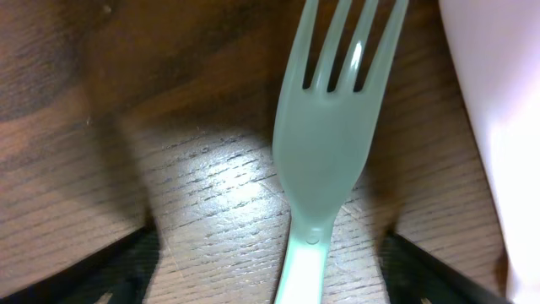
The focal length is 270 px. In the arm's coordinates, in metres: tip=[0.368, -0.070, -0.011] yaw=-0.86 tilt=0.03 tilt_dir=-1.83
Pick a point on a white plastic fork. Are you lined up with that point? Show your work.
White plastic fork: pixel (325, 121)
Spot straight below the gripper: (266, 243)
Error right in the picture: about 0.016 m
Error up in the picture: about 0.048 m
Picture right, in the arm's axes = (cos(yaw), sin(yaw)) = (cos(-0.86), sin(-0.86)) = (0.652, -0.758)
Picture up, in the arm's axes = (-sin(yaw), cos(yaw)) = (0.758, 0.652)
Move = error right * picture right + error up * picture up = 0.016 * (0.652, -0.758) + 0.048 * (0.758, 0.652) = (0.047, 0.019) m
Target = tip + move = (0.368, -0.070) + (0.047, 0.019) = (0.415, -0.051) m
Length of the move = sqrt(0.047^2 + 0.019^2) = 0.051 m
Lined up (within 0.02 m)? 0.051 >= 0.02, so no
